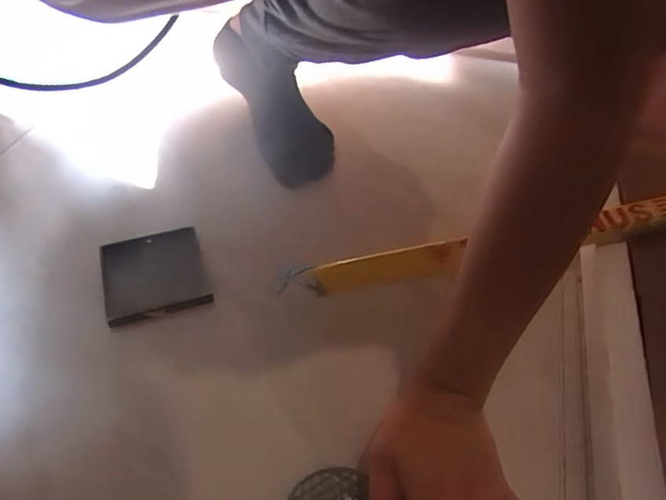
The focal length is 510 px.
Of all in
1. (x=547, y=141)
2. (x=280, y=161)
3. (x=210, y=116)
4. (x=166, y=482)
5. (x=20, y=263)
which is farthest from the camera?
(x=210, y=116)

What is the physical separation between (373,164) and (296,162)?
0.089m

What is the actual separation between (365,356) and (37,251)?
0.319m

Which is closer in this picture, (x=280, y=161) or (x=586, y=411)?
(x=586, y=411)

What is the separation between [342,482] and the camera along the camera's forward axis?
347 millimetres

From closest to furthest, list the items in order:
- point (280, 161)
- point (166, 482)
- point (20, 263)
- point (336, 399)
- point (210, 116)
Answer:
1. point (166, 482)
2. point (336, 399)
3. point (20, 263)
4. point (280, 161)
5. point (210, 116)

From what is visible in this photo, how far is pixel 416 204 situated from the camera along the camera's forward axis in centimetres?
55.1

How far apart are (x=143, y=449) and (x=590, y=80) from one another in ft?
1.199

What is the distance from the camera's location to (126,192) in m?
0.532

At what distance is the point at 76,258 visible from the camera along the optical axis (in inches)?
18.58

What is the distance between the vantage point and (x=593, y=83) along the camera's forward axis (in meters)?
0.282

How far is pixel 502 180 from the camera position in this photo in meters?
0.326

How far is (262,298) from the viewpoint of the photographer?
0.439 m

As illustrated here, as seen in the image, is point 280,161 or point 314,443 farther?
point 280,161

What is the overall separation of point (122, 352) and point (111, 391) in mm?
33

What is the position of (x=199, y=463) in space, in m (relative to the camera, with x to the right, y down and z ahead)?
(-0.091, 0.145, 0.348)

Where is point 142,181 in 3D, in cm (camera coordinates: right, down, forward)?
(-20.3, -7.2, 54.4)

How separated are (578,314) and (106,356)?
15.66 inches

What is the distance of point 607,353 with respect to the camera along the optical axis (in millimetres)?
396

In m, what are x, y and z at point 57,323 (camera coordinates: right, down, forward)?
(-0.229, 0.061, 0.424)

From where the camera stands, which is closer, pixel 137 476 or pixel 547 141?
pixel 547 141

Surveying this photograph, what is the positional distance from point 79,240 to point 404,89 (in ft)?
1.447

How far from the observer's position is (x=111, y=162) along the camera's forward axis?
1.814ft
